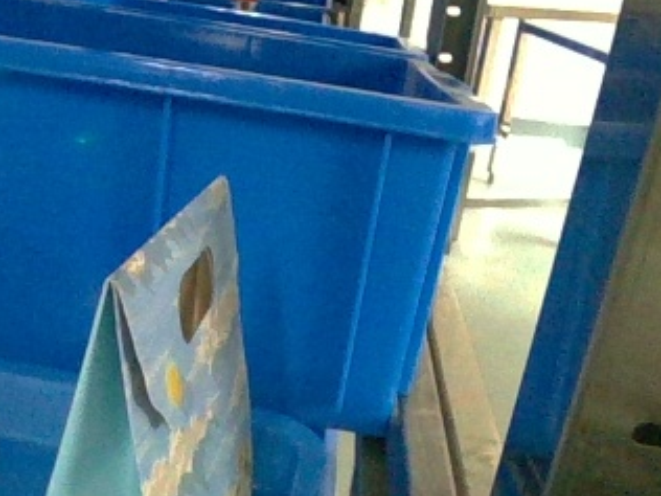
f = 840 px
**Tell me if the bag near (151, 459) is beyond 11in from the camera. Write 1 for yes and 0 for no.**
0

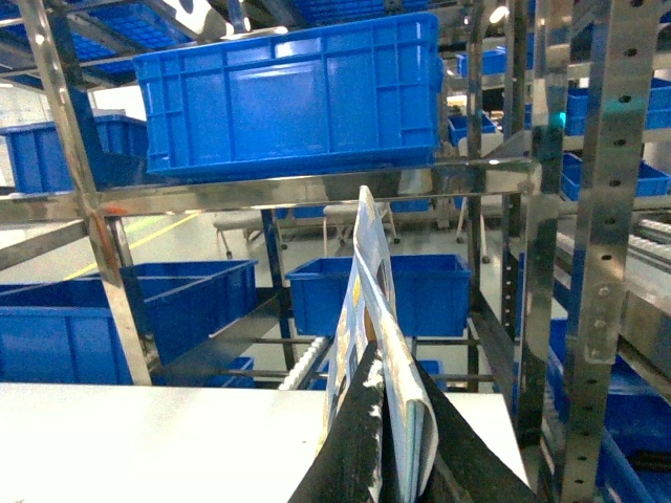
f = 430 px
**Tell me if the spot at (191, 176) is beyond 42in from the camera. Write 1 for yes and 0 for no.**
0

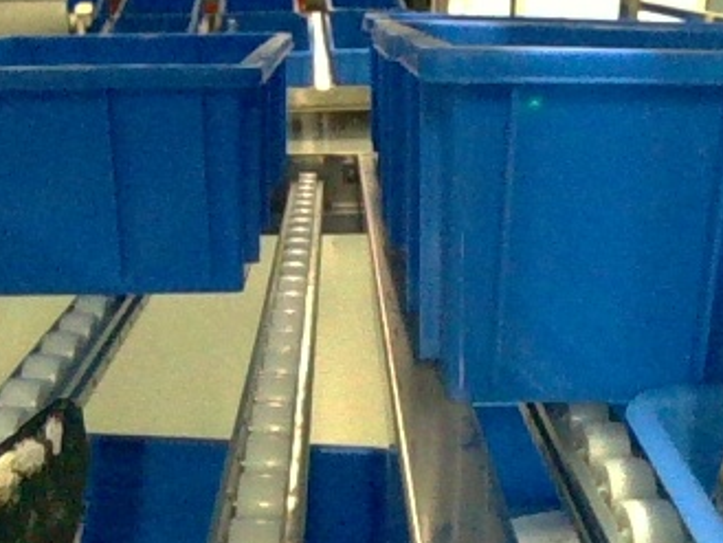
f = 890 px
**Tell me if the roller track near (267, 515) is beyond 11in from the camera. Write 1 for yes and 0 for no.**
1

